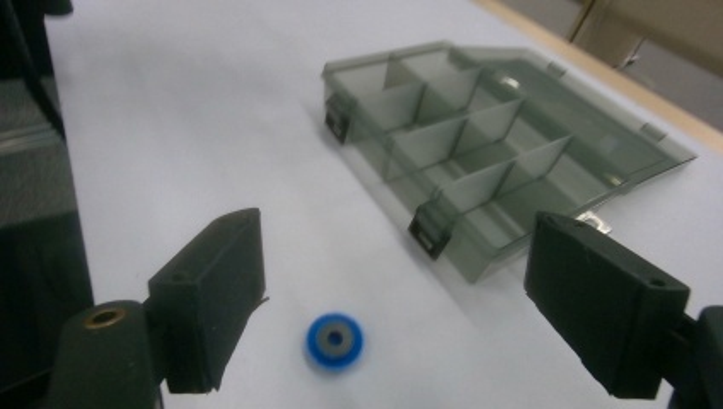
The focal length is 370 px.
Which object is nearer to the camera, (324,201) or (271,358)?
(271,358)

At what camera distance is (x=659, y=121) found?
0.381m

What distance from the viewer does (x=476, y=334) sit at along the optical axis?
204 millimetres

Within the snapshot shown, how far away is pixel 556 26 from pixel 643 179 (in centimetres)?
240.1

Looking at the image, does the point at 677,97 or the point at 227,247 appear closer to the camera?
the point at 227,247

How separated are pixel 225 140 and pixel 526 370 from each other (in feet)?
0.821

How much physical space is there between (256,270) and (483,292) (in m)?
0.170

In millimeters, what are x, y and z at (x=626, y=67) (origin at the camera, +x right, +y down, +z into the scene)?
(1368, -706, 1892)

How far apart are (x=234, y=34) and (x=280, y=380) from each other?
350 millimetres

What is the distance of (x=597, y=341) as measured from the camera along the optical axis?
0.074 metres

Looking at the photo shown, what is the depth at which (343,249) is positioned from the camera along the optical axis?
0.753 ft

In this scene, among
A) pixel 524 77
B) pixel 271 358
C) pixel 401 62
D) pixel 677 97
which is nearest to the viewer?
pixel 271 358

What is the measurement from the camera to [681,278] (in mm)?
252

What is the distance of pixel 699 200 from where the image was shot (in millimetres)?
309

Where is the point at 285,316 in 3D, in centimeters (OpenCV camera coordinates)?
(-4.0, 6.0, 19.8)

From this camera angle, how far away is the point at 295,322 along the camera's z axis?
0.643 feet

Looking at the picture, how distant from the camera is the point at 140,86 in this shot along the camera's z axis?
313 millimetres
